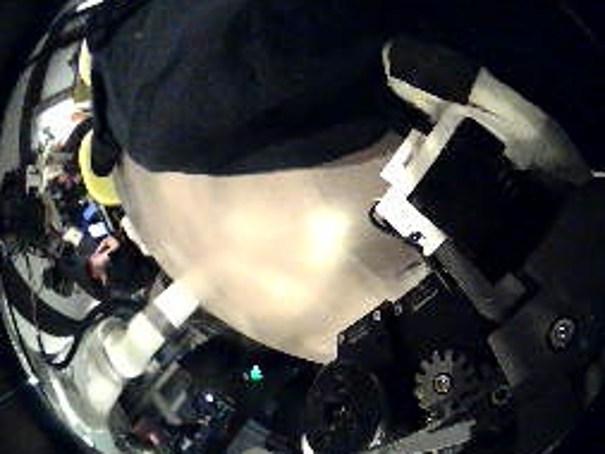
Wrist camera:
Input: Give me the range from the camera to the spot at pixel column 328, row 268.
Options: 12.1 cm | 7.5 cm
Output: 12.1 cm
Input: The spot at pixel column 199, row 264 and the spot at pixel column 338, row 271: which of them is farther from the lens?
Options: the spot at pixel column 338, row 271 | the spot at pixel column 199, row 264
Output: the spot at pixel column 199, row 264
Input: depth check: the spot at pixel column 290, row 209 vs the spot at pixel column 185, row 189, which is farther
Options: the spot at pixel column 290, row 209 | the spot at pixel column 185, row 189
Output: the spot at pixel column 185, row 189
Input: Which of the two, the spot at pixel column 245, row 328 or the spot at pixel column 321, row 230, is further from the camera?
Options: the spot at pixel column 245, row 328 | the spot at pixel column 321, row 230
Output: the spot at pixel column 245, row 328
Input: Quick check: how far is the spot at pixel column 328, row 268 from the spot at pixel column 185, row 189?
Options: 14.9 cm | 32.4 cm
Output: 14.9 cm
